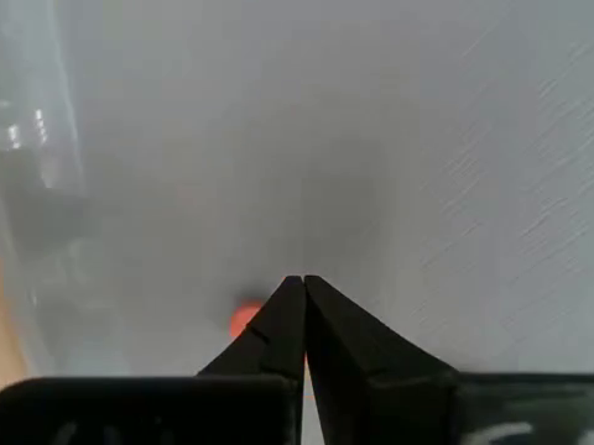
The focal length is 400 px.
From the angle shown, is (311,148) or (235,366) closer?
(235,366)

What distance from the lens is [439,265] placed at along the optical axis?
0.115 metres

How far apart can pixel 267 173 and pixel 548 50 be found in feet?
0.239

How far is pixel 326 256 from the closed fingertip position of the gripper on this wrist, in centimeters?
1.5

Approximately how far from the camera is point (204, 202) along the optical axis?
0.401 feet

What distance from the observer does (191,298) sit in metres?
0.135

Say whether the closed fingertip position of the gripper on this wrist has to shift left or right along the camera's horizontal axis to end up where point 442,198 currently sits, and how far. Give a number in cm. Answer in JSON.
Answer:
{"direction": "right", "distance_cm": 3.6}

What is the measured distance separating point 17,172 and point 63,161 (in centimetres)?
2.2

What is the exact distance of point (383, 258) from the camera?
0.118 meters

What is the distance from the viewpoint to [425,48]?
0.322ft

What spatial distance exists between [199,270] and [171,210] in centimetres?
2.2

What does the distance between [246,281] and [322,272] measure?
25 millimetres

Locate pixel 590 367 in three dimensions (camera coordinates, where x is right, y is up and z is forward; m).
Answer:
(0.082, -0.041, 0.117)

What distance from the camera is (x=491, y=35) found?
95mm

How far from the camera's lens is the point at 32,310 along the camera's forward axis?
0.154 m

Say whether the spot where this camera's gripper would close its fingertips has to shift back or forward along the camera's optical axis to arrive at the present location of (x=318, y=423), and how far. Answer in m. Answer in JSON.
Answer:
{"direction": "forward", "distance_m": 0.034}

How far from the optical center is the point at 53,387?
3.3 centimetres

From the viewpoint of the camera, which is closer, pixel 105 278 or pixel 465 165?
pixel 465 165

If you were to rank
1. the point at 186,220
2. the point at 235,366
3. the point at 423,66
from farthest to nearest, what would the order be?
the point at 186,220 > the point at 423,66 > the point at 235,366

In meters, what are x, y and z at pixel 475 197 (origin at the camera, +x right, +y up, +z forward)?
(0.046, 0.007, 0.108)

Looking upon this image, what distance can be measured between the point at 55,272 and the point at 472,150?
5.70 inches

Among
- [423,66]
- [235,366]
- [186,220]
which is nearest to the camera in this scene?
[235,366]

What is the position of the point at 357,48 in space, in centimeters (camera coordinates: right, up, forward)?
(1.5, 4.3, 10.1)

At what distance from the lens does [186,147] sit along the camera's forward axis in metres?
0.117

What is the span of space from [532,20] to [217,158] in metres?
0.084

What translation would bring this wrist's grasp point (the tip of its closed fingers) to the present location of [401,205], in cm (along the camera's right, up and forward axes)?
(2.6, 2.3, 0.2)

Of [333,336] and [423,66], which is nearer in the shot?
[333,336]
